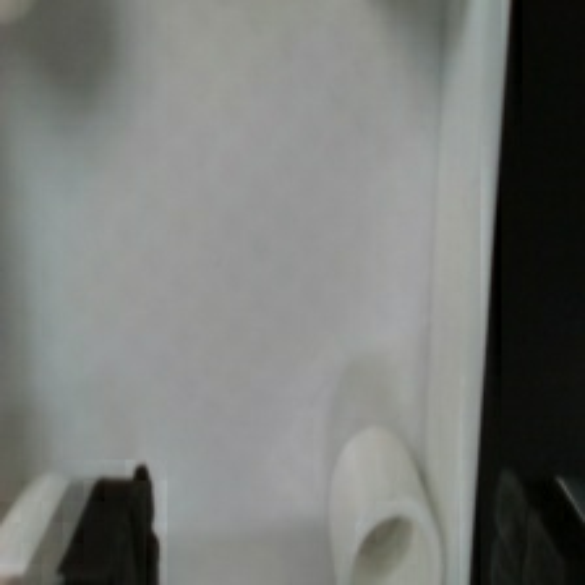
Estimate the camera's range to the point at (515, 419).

roughly 15.7 cm

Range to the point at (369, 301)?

roughly 14.3 cm

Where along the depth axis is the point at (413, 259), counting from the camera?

roughly 14.2 cm

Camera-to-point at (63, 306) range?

roughly 13.7 cm

